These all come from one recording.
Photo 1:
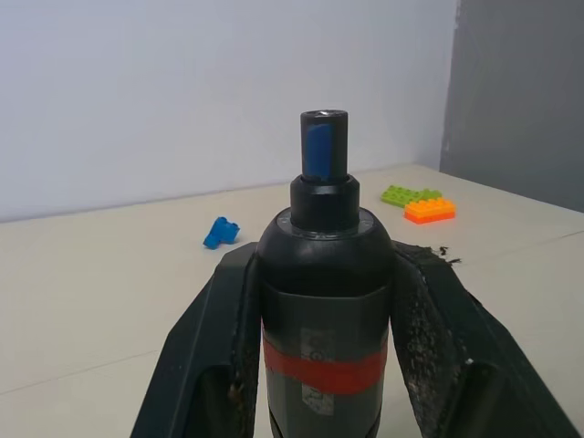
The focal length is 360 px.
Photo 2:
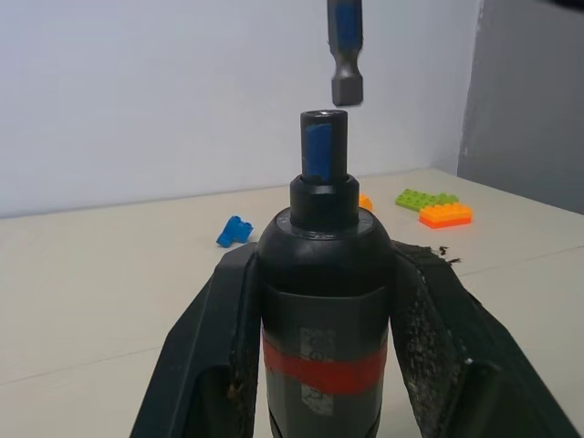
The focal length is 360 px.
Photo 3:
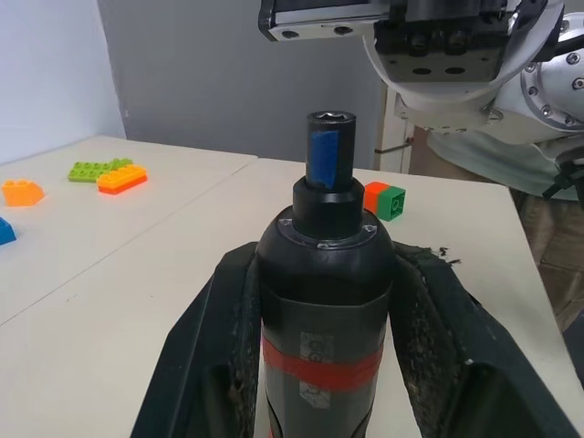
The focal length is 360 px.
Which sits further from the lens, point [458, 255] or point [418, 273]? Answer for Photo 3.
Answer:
Point [458, 255]
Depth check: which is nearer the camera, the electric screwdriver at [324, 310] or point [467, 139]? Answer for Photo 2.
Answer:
The electric screwdriver at [324, 310]
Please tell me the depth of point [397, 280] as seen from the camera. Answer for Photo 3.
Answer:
8.5 cm
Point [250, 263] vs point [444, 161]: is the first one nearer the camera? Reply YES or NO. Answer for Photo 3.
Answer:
YES
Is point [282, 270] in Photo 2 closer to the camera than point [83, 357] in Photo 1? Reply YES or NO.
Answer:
YES
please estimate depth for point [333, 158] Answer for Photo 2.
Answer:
7.8 cm
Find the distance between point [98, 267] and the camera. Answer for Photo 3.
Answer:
35.8 cm
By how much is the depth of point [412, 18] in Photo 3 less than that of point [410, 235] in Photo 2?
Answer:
40.6 cm
